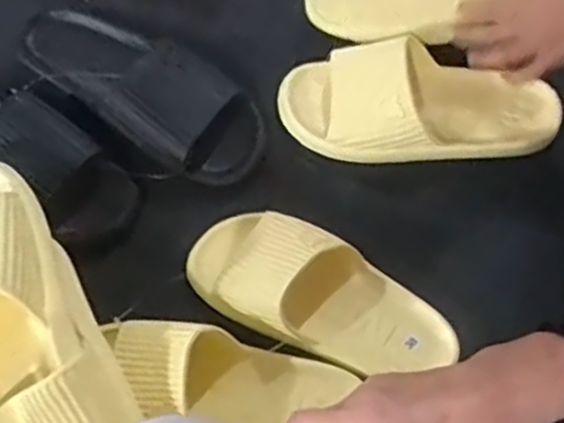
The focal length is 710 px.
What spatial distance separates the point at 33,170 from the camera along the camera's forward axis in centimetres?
66.3

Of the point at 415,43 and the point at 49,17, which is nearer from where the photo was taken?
the point at 415,43

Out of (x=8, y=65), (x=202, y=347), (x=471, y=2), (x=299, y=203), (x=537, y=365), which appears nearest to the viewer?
(x=537, y=365)

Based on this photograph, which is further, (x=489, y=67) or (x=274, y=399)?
(x=489, y=67)

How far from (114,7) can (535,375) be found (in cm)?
62.9

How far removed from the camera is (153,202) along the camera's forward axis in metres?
0.676

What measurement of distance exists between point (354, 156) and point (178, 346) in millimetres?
248

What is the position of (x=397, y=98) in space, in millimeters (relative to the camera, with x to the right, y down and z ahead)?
(106, -103, 650)

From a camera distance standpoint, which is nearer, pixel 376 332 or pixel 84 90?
pixel 376 332

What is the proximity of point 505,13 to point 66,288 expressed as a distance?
435mm

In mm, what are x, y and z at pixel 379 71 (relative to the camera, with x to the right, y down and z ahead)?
(92, -132, 672)

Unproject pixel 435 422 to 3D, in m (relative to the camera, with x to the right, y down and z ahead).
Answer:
(0.077, 0.107, 0.351)

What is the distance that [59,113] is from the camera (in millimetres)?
684

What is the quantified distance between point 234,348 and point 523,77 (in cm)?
36.2

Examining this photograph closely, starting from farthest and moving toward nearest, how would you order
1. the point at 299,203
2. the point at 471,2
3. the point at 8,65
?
the point at 8,65 > the point at 299,203 > the point at 471,2

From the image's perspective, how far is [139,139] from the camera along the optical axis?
0.676 metres

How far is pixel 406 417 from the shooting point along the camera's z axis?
1.161ft

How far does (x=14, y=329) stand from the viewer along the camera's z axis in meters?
0.579

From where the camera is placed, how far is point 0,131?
0.665 m

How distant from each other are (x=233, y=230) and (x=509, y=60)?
29.6 centimetres

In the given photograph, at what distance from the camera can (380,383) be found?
37.8 centimetres

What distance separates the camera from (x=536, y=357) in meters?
0.369

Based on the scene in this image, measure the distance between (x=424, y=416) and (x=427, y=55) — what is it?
1.383 feet
